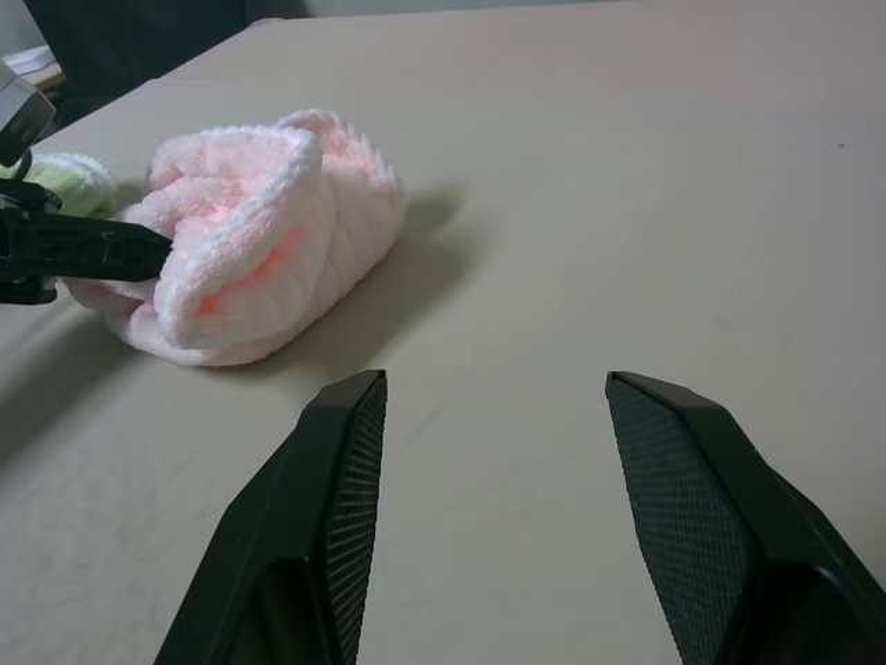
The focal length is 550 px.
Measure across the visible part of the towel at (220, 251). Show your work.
Real span ≈ 15.8 cm
Opposite edges: (130, 342), (348, 125)
Apparent span = √((348 - 130)² + (342 - 125)²) = 308 px
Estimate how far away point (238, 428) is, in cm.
23.2
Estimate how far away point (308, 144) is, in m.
0.235
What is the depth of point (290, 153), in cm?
23.9
